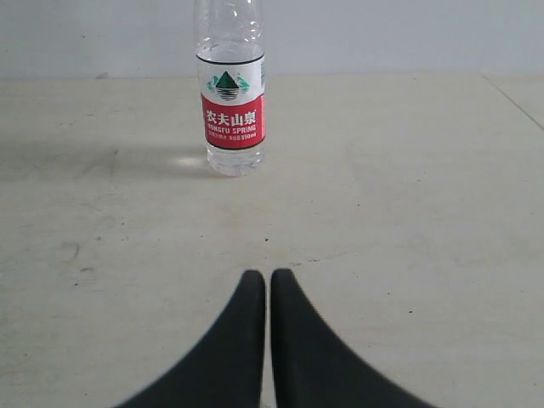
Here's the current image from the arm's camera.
Operator: Estimate, in the real 3D scene, the distance from the spot at pixel (340, 360) to the spot at pixel (209, 94). [mm]
Robot: 350 mm
Operator: How far away from the viewer does the spot at pixel (392, 184) sit? [mm]
Robot: 436 mm
Operator: please estimate depth for the spot at pixel (209, 94)
[mm]
Robot: 396 mm
Operator: Range to the spot at pixel (340, 360)? [mm]
Robot: 74 mm
Operator: From this vantage point, how far off is the spot at pixel (499, 93)? [mm]
Robot: 610 mm
Operator: From the camera, how far is the spot at pixel (68, 225)? [mm]
Robot: 389 mm
